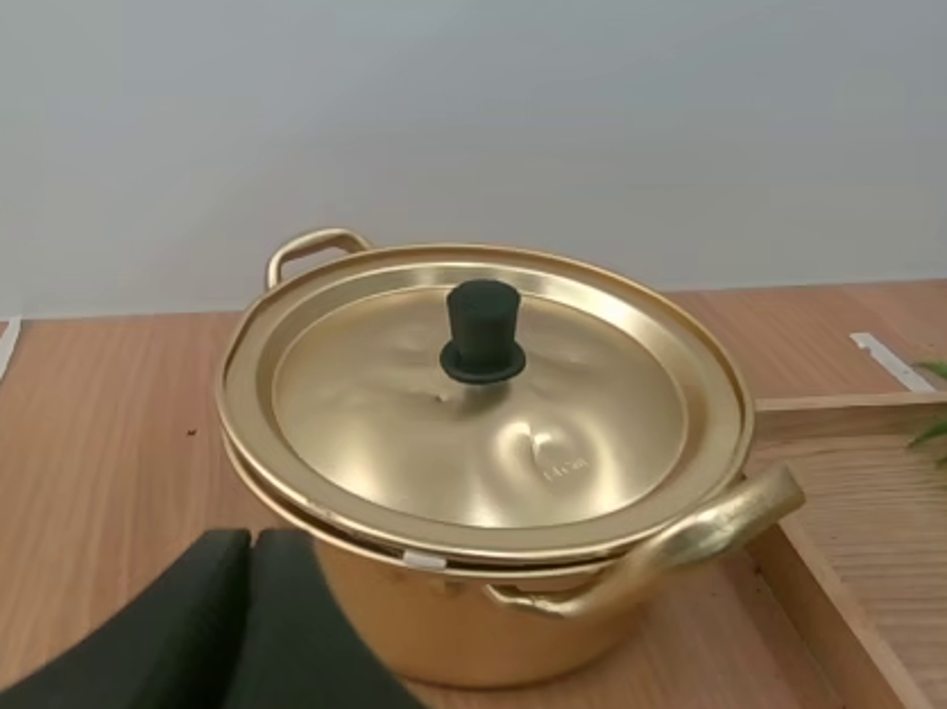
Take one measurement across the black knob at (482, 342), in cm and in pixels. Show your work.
True size ≈ 3.3 cm
Opposite edges: (482, 279), (482, 383)
Apparent size = 383 - 279 = 104 px
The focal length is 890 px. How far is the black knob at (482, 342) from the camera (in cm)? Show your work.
Distance = focal length · true size / apparent size = 890 · 3.3 / 104 = 28.2 cm
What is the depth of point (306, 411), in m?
0.279
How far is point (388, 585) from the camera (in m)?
0.241
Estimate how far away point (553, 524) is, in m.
0.234
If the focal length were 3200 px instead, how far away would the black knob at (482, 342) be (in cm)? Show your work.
Distance = focal length · true size / apparent size = 3200 · 3.3 / 104 = 101.5 cm
